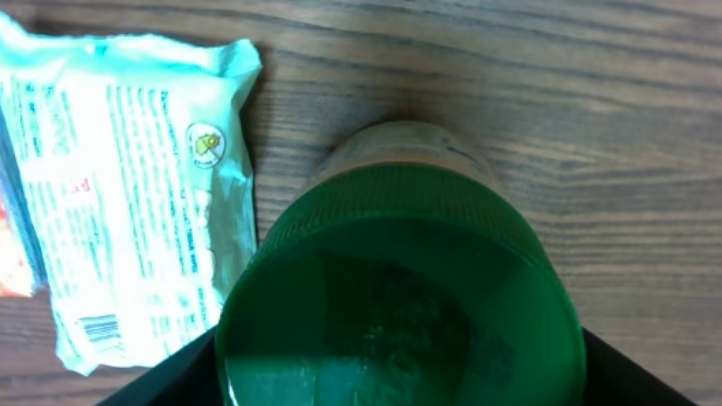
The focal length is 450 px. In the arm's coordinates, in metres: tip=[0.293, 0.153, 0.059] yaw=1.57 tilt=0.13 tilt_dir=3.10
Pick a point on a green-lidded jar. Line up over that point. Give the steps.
Green-lidded jar: at (401, 328)
Where the gripper would land: (404, 225)
Gap right in the image ≈ -0.001 m
Gap up in the image ≈ 0.020 m, after correcting for the viewing angle (in raw pixels, the point is below the landing spot)
Image right, in the arm's axes = (cos(yaw), sin(yaw)) = (cos(1.57), sin(1.57)) = (0.001, 1.000)
Image up, in the arm's axes = (-sin(yaw), cos(yaw)) = (-1.000, 0.001)
Move = gap right × image right + gap up × image up = -0.001 × (0.001, 1.000) + 0.020 × (-1.000, 0.001) = (-0.020, -0.001) m
Goal = tip + move = (0.293, 0.153) + (-0.020, -0.001) = (0.273, 0.152) m
Length of the move = √((-0.020)² + (-0.001)²) = 0.02002 m
Lined up before the move (within 0.02 m)? 0.02002 ≥ 0.02, so no
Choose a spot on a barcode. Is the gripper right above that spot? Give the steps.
Barcode: at (100, 327)
Where the gripper would land: (404, 225)
Gap right in the image ≈ -0.103 m
Gap up in the image ≈ -0.030 m
Image right, in the arm's axes = (cos(yaw), sin(yaw)) = (cos(1.57), sin(1.57)) = (0.001, 1.000)
Image up, in the arm's axes = (-sin(yaw), cos(yaw)) = (-1.000, 0.001)
Move = gap right × image right + gap up × image up = -0.103 × (0.001, 1.000) + (-0.030) × (-1.000, 0.001) = (0.030, -0.103) m
Goal = tip + move = (0.293, 0.153) + (0.030, -0.103) = (0.323, 0.050) m
Length of the move = √(0.030² + (-0.103)²) = 0.107 m
Lined up (within 0.02 m)? 0.107 ≥ 0.02, so no
